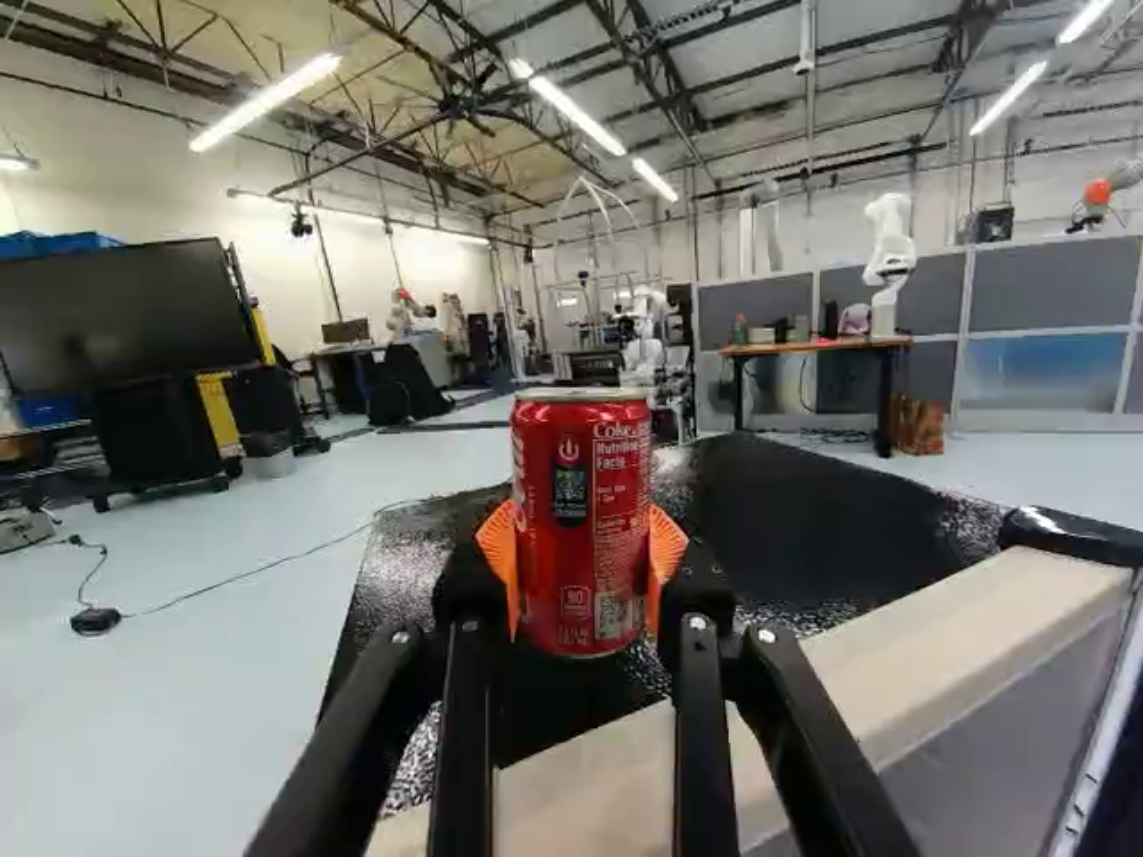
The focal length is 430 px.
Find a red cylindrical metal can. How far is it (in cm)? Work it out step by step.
Pixel: (581, 441)
Endpoints: (580, 390), (580, 656)
Apparent size = 656 - 390 = 266 px
True size ~ 10.6 cm
Depth = focal length * true size / apparent size = 430 * 10.6 / 266 = 17.1 cm
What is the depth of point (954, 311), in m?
2.812
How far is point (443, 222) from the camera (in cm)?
758.3
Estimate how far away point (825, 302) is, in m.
3.013
